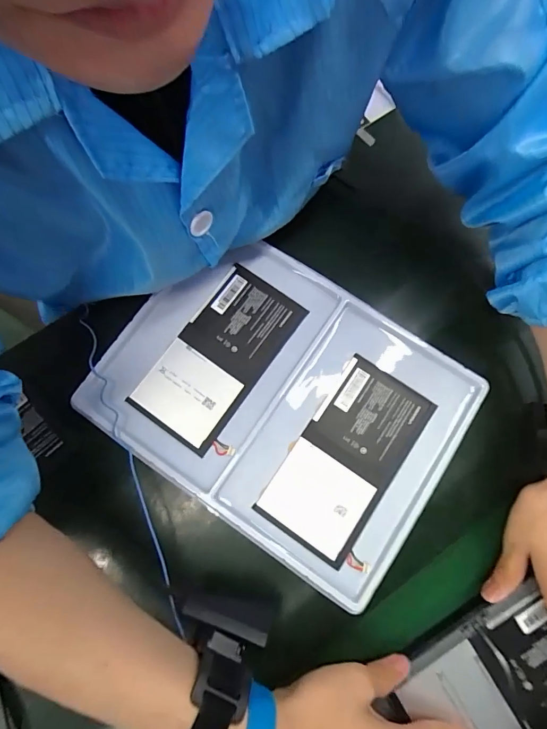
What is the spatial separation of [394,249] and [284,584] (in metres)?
0.347

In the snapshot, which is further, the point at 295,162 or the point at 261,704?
the point at 295,162

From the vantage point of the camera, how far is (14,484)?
24.6 centimetres

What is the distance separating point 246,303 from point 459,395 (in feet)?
0.728

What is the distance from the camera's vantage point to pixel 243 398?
0.371m

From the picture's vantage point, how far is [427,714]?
309mm

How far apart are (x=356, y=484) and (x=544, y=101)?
0.310m

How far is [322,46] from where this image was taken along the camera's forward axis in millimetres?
231

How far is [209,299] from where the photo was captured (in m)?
0.393

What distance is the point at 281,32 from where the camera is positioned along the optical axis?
196mm

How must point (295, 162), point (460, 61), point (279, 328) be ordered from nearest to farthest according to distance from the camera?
point (460, 61) < point (295, 162) < point (279, 328)

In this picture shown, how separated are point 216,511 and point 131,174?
0.886 ft

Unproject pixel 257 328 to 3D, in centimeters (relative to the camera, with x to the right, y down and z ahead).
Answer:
(-1.5, -3.5, 38.6)

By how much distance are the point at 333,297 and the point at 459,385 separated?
5.72 inches

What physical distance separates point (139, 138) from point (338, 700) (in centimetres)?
36.8

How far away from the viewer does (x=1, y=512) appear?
0.234 m

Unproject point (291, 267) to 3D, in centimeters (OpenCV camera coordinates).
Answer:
(1.8, -9.7, 39.3)

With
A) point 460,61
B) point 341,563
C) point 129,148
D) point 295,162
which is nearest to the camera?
point 129,148

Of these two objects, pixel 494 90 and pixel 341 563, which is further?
pixel 341 563

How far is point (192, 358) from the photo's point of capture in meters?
0.381

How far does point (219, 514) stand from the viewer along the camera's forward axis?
1.133 ft

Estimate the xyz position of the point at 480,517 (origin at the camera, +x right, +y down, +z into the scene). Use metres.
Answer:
(0.190, 0.141, 0.360)

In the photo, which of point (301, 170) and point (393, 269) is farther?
point (393, 269)
